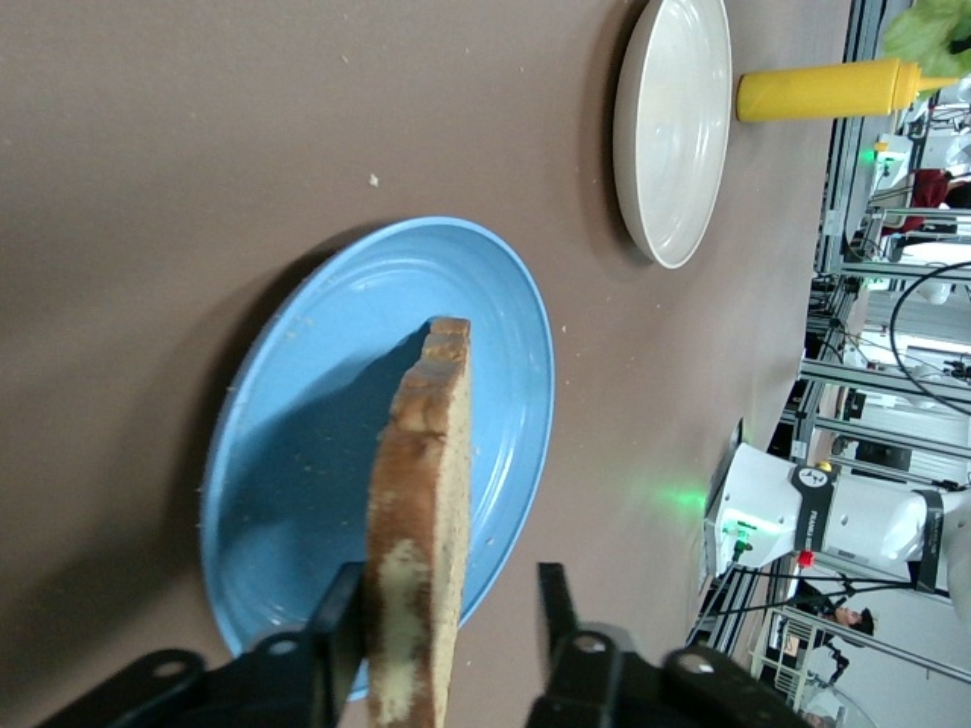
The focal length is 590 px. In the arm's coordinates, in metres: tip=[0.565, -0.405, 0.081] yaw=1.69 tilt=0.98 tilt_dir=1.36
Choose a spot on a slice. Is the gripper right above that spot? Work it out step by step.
Slice: pixel (417, 546)
Where the gripper would land: (265, 496)
Error right in the image ≈ -0.017 m, ignoring height (the point only appears right of the landing spot because of the viewpoint)
Error up in the image ≈ 0.028 m, ignoring height (the point only appears below the landing spot because of the viewpoint)
Image right, in the arm's axes = (cos(yaw), sin(yaw)) = (cos(1.69), sin(1.69)) = (-0.119, 0.993)
Image up, in the arm's axes = (-sin(yaw), cos(yaw)) = (-0.993, -0.119)
Move = error right * image right + error up * image up = -0.017 * (-0.119, 0.993) + 0.028 * (-0.993, -0.119) = (-0.026, -0.020) m
Target = tip + move = (0.565, -0.405) + (-0.026, -0.020) = (0.539, -0.425) m
Distance to move = sqrt((-0.026)^2 + (-0.020)^2) = 0.033 m
Lined up (within 0.02 m)? 0.033 >= 0.02, so no
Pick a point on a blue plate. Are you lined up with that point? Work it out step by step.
Blue plate: pixel (302, 440)
Where the gripper would land: (265, 496)
Error right in the image ≈ 0.020 m
Error up in the image ≈ 0.015 m
Image right, in the arm's axes = (cos(yaw), sin(yaw)) = (cos(1.69), sin(1.69)) = (-0.119, 0.993)
Image up, in the arm's axes = (-sin(yaw), cos(yaw)) = (-0.993, -0.119)
Move = error right * image right + error up * image up = 0.020 * (-0.119, 0.993) + 0.015 * (-0.993, -0.119) = (-0.017, 0.018) m
Target = tip + move = (0.565, -0.405) + (-0.017, 0.018) = (0.548, -0.387) m
Distance to move = sqrt((-0.017)^2 + 0.018^2) = 0.025 m
Lined up (within 0.02 m)? 0.025 >= 0.02, so no
